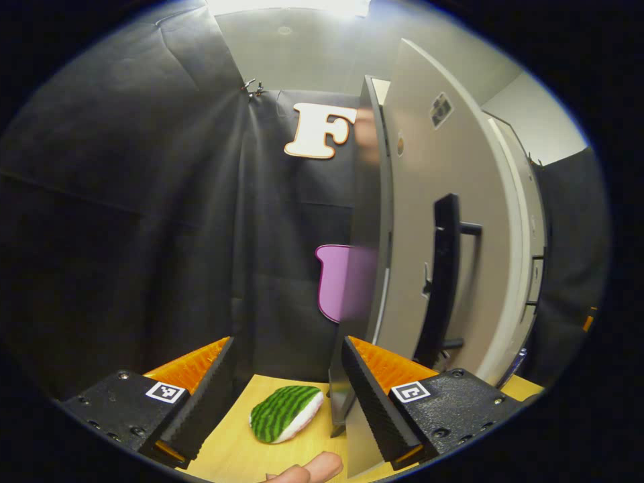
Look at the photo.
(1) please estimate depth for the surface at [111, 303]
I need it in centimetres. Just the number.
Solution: 19.2
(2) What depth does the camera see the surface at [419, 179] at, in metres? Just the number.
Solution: 0.258
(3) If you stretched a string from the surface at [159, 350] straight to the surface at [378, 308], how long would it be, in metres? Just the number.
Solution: 0.442
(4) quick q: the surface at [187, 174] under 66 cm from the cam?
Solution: Yes
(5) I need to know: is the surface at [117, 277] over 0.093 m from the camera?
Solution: Yes
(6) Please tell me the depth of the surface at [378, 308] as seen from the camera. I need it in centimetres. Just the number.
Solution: 34.3
